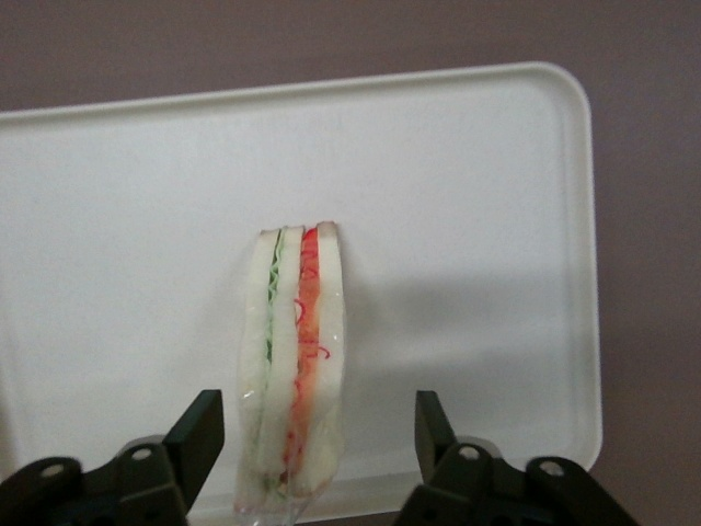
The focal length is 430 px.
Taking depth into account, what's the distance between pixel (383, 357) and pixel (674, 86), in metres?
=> approx. 0.244 metres
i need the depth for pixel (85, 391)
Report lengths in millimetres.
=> approx. 263 millimetres
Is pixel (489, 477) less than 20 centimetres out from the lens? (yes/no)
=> yes
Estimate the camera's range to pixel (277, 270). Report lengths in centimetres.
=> approx. 22.7 centimetres
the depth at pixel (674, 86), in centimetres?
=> approx. 25.8 centimetres
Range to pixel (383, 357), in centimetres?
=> approx. 26.8 centimetres
